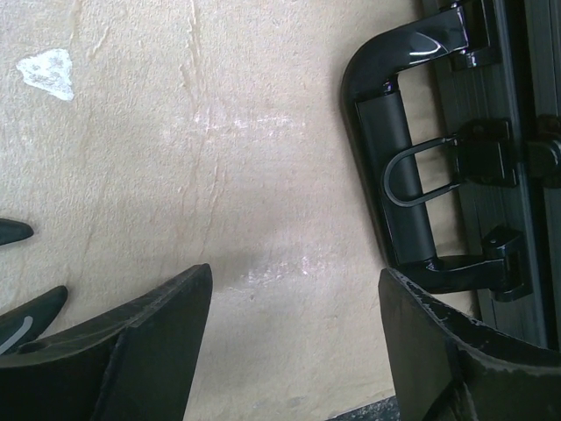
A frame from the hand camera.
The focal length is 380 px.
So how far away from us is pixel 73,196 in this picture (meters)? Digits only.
0.15

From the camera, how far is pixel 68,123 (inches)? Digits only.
6

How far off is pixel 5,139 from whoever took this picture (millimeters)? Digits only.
140

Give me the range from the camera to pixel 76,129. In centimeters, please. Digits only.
15

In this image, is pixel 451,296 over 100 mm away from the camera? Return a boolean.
true

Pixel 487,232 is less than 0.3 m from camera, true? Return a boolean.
true

